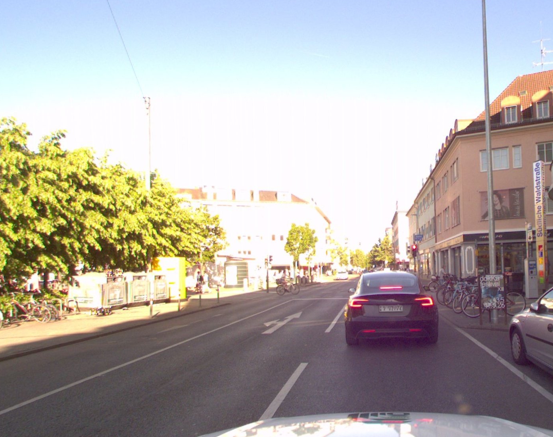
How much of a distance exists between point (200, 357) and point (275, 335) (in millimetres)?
2205

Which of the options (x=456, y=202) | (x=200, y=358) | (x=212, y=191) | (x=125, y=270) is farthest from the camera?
(x=212, y=191)

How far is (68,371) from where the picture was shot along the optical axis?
23.8 ft

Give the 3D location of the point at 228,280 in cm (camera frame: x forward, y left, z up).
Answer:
(3992, 433, -609)

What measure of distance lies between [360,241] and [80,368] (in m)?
60.0

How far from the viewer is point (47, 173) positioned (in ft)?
54.1

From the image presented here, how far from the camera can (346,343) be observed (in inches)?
285

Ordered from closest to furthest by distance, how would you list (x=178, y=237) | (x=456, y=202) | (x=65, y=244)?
(x=65, y=244)
(x=178, y=237)
(x=456, y=202)

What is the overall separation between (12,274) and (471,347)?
49.5ft

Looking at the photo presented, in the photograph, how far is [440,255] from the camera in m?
35.5

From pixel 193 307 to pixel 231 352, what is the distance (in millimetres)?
12395

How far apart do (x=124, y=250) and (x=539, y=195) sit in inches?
769

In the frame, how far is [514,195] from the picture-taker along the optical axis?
24.3 meters

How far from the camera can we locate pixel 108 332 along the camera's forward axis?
489 inches

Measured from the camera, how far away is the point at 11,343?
1112cm

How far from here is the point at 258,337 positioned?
29.6 ft

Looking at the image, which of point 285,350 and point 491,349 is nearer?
point 491,349

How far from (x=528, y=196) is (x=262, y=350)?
80.1ft

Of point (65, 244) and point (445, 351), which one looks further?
point (65, 244)

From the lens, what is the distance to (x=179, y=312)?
55.7ft

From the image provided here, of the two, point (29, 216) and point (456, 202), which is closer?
point (29, 216)

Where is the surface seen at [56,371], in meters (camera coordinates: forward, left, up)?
(7.38, 3.56, -2.60)

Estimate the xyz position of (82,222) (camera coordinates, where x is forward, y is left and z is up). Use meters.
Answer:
(17.98, 7.40, -0.28)
